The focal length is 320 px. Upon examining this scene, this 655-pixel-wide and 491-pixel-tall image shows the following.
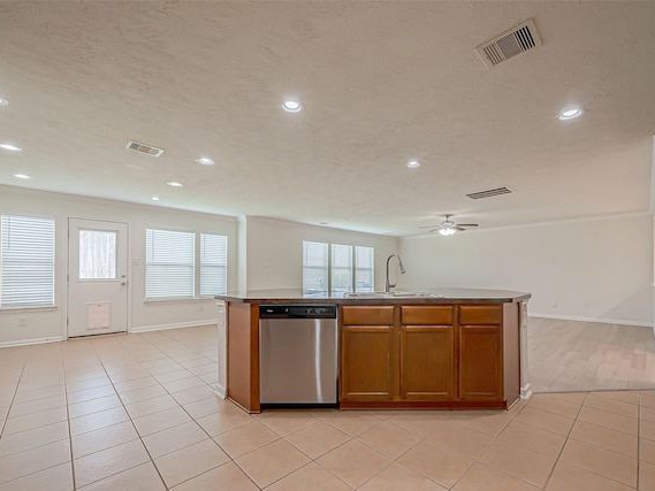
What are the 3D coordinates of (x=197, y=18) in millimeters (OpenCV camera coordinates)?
(-642, -1126, 1616)

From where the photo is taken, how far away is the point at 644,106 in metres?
2.32

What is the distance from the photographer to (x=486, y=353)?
8.32ft

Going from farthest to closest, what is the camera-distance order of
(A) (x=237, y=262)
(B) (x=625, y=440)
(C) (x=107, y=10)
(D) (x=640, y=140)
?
(A) (x=237, y=262)
(D) (x=640, y=140)
(B) (x=625, y=440)
(C) (x=107, y=10)

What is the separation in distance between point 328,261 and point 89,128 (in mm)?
6811

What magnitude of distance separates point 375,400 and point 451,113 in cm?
241

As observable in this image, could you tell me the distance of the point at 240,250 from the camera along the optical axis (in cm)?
753

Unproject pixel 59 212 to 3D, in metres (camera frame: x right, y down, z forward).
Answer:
(-4.43, -0.55, 5.51)

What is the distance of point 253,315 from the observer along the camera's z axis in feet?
8.62

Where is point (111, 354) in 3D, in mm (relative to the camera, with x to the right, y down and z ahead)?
(-2963, 1506, 4536)

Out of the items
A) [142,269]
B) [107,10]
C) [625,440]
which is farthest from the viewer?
[142,269]

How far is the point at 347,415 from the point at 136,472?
4.63ft

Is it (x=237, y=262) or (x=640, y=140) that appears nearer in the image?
(x=640, y=140)

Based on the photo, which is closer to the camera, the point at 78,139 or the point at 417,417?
the point at 417,417

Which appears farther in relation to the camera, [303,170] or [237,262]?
[237,262]

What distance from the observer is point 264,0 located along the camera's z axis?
1493 mm

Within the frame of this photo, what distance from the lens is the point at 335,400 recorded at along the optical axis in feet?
8.63

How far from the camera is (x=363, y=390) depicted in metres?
2.60

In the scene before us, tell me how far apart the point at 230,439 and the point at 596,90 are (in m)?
3.49

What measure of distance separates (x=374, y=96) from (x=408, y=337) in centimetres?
189

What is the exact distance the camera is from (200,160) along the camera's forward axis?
12.2ft

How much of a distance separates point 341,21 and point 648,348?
5.91 meters

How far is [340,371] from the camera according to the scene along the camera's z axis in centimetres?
262
